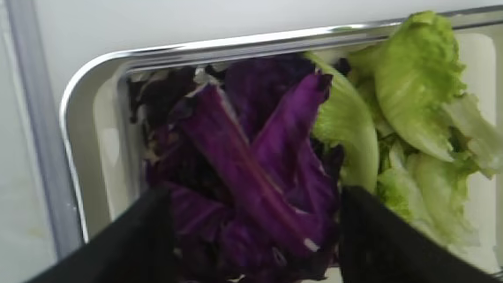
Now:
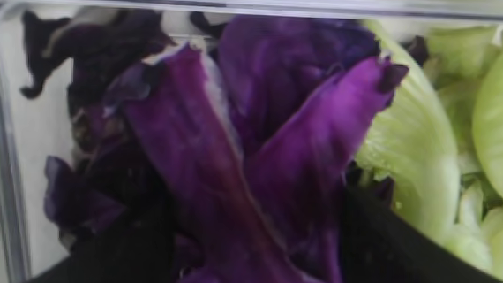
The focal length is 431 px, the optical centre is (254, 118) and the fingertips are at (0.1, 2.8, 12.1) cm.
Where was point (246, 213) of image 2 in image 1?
[255, 173]
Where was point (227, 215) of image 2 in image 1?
[244, 176]
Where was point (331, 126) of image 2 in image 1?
[295, 115]
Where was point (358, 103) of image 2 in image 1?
[308, 99]
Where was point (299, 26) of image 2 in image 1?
[268, 63]
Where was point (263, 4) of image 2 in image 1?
[246, 53]
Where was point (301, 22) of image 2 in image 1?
[269, 60]
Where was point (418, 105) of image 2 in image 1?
[346, 96]
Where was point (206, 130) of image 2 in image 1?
[225, 127]
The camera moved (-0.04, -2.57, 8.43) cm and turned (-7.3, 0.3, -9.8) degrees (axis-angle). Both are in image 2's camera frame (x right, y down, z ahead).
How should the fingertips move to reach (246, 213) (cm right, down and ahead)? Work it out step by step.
In image 1: (255, 173)
Lens distortion: small
Corrected for the turn = (255, 173) rotated by (7.3, -0.3, 9.8) degrees = (248, 117)
Shift in y = 117 - 213 = -96 px
Pixels from centre = 117 - 118 = -1 px
Depth = (focal length × move down - pixels from centre × move ahead) / shift = (431 × (-2.57) - (-1) × 8.43) / (-96) = (-1107.67 - (-8.43)) / (-96) = -1099.24 / (-96) = 11.5 cm
Right of the camera = (x - centre x) × depth / focal length = (246 - 254) × 11.5 / 431 = -0.2 cm
Down from the camera = (y - centre y) × depth / focal length = (213 - 118) × 11.5 / 431 = 2.5 cm
From the fingertips = (right, down, depth) - fingertips = (-0.2, 2.5, 11.5) - (0.1, 2.8, 12.1) = (-0.3, -0.3, -0.6) cm
Between the fingers? yes
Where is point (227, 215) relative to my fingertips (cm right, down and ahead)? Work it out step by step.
In image 1: (244, 176)
Lens distortion: small
Corrected for the turn = (244, 176) rotated by (7.3, -0.3, 9.8) degrees = (237, 118)
Shift in y = 118 - 215 = -97 px
Pixels from centre = 118 - 118 = 0 px
Depth = (focal length × move down - pixels from centre × move ahead) / shift = (431 × (-2.57) - 0 × 8.43) / (-97) = (-1107.67 - 0) / (-97) = -1107.67 / (-97) = 11.4 cm
Right of the camera = (x - centre x) × depth / focal length = (227 - 254) × 11.4 / 431 = -0.7 cm
Down from the camera = (y - centre y) × depth / focal length = (215 - 118) × 11.4 / 431 = 2.6 cm
From the fingertips = (right, down, depth) - fingertips = (-0.7, 2.6, 11.4) - (0.1, 2.8, 12.1) = (-0.8, -0.2, -0.7) cm
Between the fingers? yes
